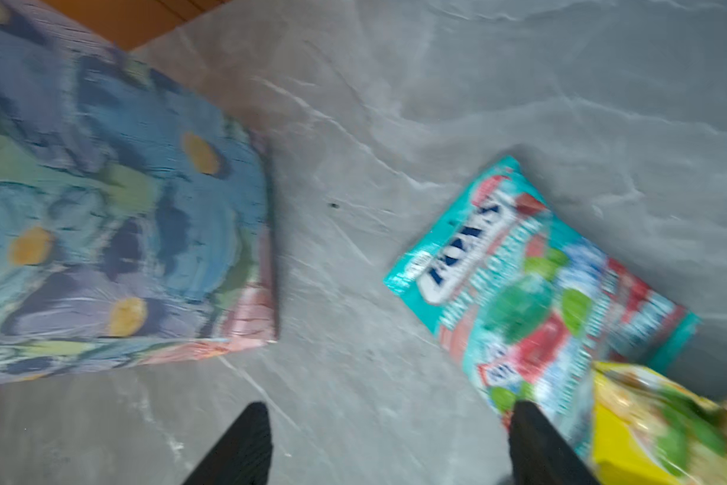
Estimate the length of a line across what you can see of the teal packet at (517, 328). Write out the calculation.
True span ≈ 11.8 cm
Edge pixels: (471, 381), (593, 245)
Apparent span = √((593 - 471)² + (381 - 245)²) = 183 px
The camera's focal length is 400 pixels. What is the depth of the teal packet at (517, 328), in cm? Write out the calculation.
Depth = focal length · true span / apparent span = 400 · 11.8 / 183 = 25.8 cm
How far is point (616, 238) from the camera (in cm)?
27.2
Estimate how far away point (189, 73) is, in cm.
54.6
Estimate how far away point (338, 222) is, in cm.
37.7
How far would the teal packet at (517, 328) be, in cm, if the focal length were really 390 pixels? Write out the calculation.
Depth = focal length · true span / apparent span = 390 · 11.8 / 183 = 25.1 cm
